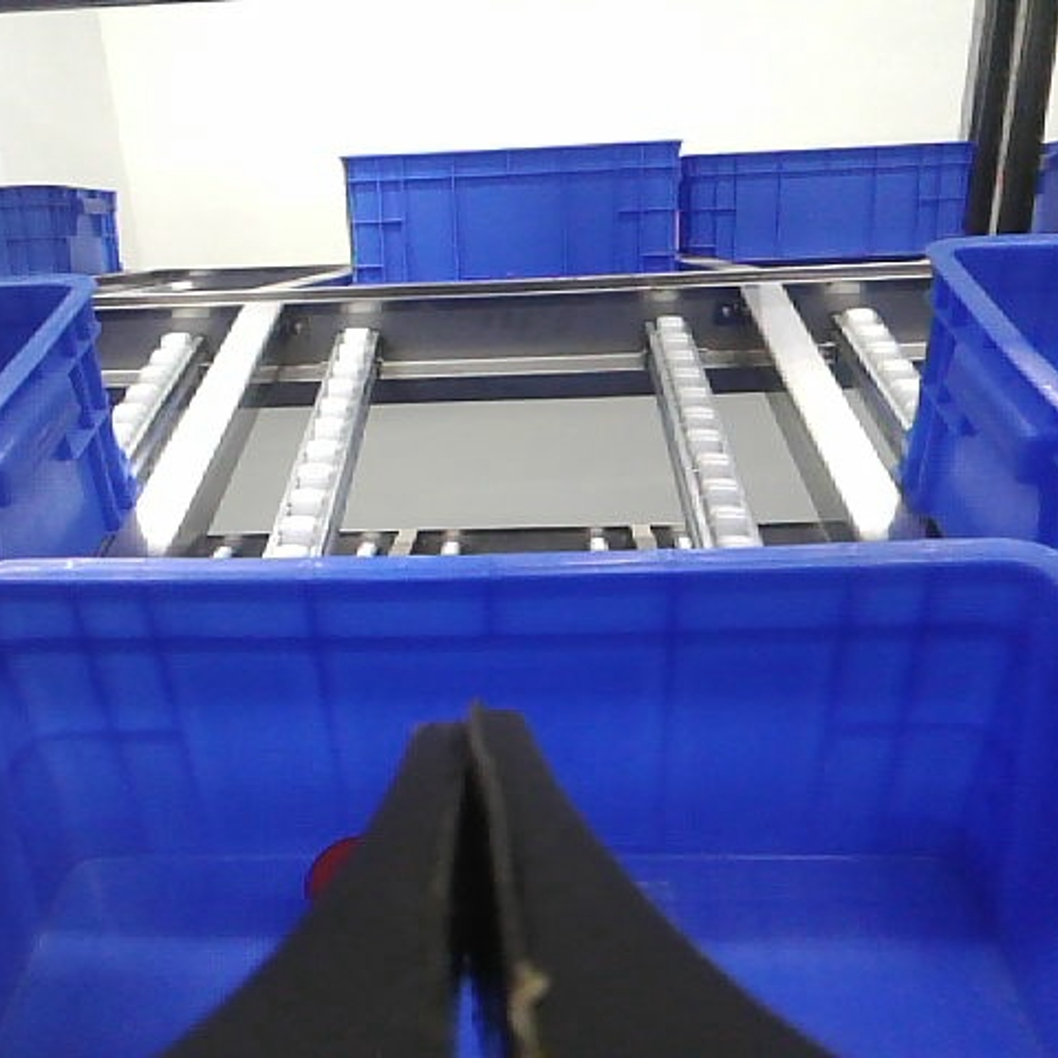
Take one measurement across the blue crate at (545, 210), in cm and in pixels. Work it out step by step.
Real size ≈ 41.6 cm
Edge pixels: (352, 222), (675, 206)
Size in the image = √((675 - 352)² + (222 - 206)²) = 323 px
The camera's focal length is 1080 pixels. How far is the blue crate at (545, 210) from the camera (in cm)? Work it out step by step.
Distance = focal length × real size / size in the image = 1080 × 41.6 / 323 = 139.1 cm
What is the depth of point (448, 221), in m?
1.409
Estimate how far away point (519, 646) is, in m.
0.425
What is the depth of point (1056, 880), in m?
0.392
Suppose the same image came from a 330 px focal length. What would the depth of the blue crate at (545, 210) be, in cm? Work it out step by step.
Distance = focal length × real size / size in the image = 330 × 41.6 / 323 = 42.5 cm
